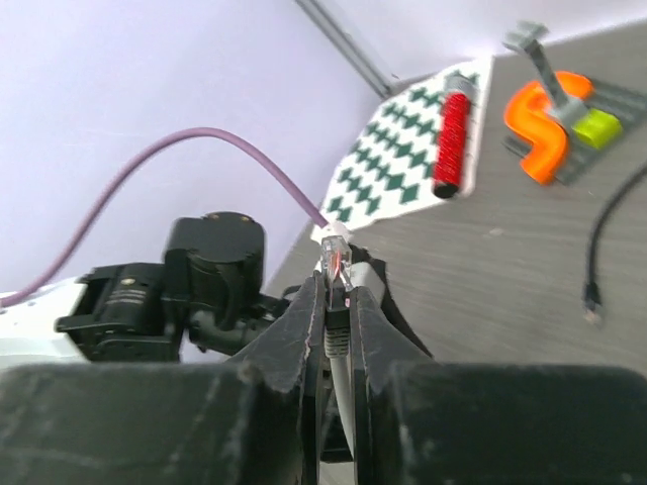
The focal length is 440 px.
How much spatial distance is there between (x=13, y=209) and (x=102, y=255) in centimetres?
14.0

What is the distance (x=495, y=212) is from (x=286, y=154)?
493mm

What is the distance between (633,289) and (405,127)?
1.686 ft

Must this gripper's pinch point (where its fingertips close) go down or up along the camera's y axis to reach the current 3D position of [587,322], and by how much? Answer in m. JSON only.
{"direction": "down", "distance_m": 0.054}

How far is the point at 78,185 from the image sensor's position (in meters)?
0.72

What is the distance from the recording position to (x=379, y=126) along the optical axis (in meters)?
0.87

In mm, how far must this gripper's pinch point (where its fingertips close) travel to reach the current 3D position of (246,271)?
178

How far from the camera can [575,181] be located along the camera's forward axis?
18.31 inches

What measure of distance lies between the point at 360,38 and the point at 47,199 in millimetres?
654

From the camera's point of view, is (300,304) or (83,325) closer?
(300,304)

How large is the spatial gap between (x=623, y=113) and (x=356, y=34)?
0.59 meters

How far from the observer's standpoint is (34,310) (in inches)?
13.63

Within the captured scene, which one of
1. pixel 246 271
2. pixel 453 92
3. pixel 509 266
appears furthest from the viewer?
pixel 453 92

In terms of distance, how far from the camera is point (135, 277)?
1.163ft

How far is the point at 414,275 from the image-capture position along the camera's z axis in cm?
56.9

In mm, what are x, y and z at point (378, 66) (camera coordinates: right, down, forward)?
(121, -383, 943)

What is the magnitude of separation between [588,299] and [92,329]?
404 millimetres

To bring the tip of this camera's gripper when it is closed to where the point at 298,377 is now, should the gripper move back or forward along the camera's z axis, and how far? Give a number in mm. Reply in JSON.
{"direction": "back", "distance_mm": 72}

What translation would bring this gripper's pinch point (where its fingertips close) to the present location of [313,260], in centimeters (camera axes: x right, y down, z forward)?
(-2.1, 1.4, 62.6)

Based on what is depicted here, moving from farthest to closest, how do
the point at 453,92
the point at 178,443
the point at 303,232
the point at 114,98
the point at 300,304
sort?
the point at 303,232
the point at 114,98
the point at 453,92
the point at 300,304
the point at 178,443

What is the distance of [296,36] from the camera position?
0.88 m

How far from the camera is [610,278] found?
1.251 feet

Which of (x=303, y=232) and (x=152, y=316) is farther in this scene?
(x=303, y=232)

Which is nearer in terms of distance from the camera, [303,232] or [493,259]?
[493,259]

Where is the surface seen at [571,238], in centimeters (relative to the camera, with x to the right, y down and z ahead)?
(25.4, -0.4, 43.2)

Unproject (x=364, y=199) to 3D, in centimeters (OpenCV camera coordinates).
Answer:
(7.3, -7.5, 76.1)

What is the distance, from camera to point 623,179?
425mm
